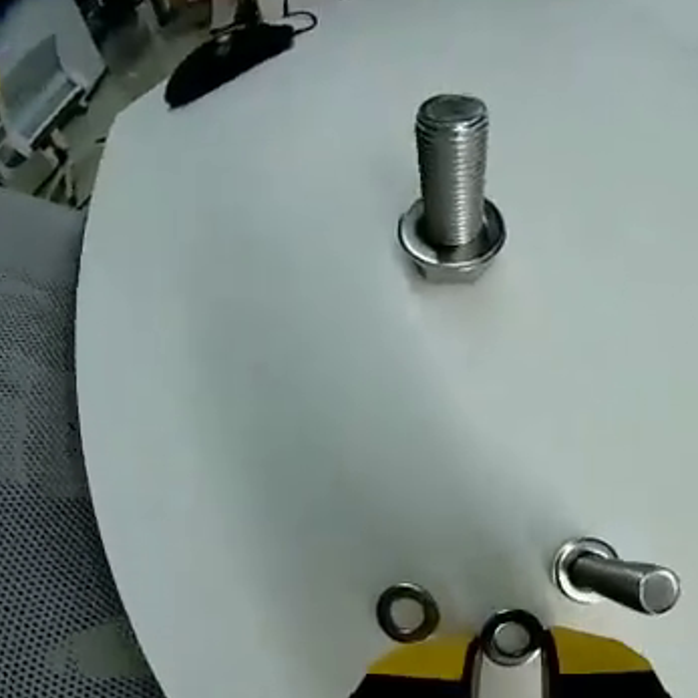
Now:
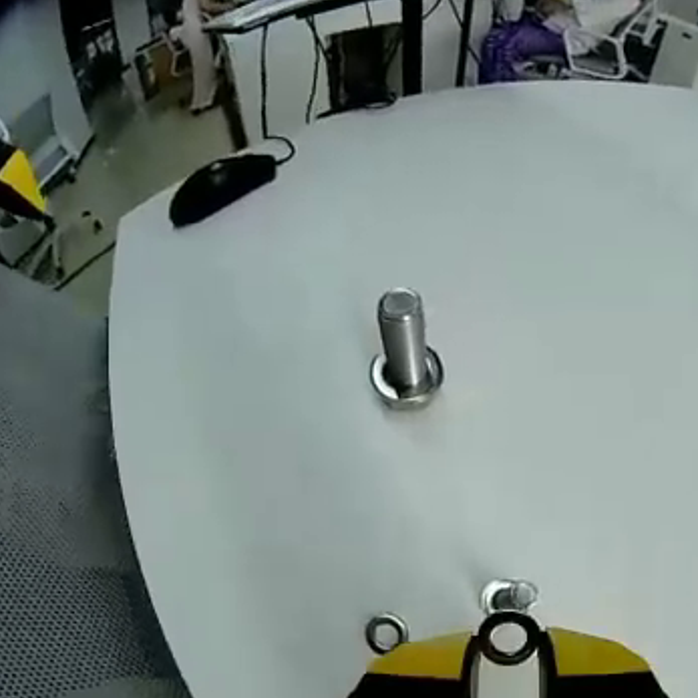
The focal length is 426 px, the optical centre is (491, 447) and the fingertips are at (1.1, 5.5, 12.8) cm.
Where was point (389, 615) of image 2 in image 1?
[410, 584]
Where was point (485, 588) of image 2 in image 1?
[558, 549]
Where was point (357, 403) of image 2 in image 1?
[381, 268]
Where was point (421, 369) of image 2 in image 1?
[475, 219]
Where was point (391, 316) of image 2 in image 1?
[437, 126]
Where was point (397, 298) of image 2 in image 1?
[448, 103]
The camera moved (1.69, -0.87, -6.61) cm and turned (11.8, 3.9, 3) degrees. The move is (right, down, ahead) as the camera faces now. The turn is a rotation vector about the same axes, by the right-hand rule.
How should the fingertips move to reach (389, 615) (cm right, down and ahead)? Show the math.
Match in image 1: (410, 584)
Lens distortion: too large to triangulate
Estimated depth: about 18.1 cm
Right of the camera: about -4.7 cm
Down from the camera: about 7.7 cm
From the fingertips = (right, down, depth) - fingertips = (-4.7, 7.7, 18.1) - (1.1, 5.5, 12.8) = (-5.8, 2.2, 5.3) cm
Would the fingertips close on that exact spot? no
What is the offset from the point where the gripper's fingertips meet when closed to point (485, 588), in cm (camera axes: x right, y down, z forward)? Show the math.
Match in image 1: (558, 549)
Lens distortion: small
Corrected for the turn = (558, 549) rotated by (-11.8, -3.9, -3) degrees = (540, 643)
Parallax in x = 540 - 485 = 55 px
Pixels from centre = 540 - 491 = 49 px
Depth = (focal length * move right - pixels from centre * move ahead) / parallax = (426 * 1.69 - 49 * (-6.61)) / 55 = (719.94 - (-323.89)) / 55 = 1043.83 / 55 = 19.0 cm
Right of the camera: about -0.3 cm
Down from the camera: about 6.5 cm
From the fingertips = (right, down, depth) - fingertips = (-0.3, 6.5, 19.0) - (1.1, 5.5, 12.8) = (-1.4, 1.0, 6.2) cm
Would the fingertips close on that exact spot? no
